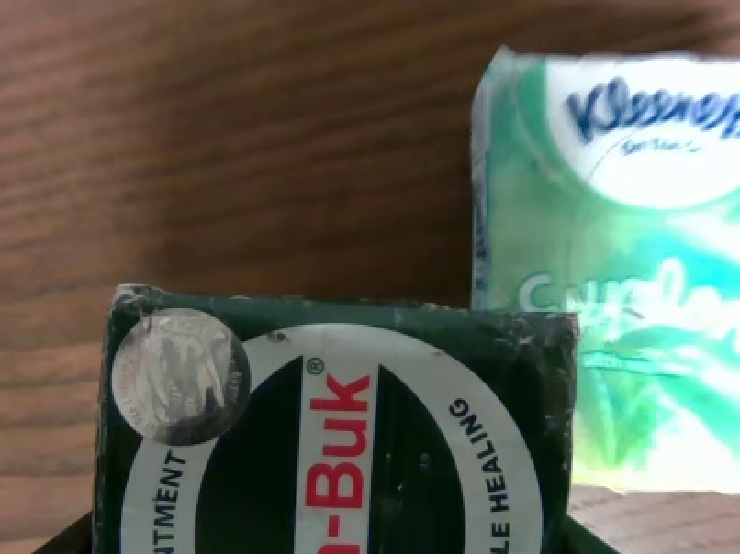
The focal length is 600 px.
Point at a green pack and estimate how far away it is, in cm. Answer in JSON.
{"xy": [336, 437], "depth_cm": 7.7}
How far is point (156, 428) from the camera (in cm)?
7.7
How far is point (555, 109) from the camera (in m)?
0.095
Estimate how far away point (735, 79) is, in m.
0.092
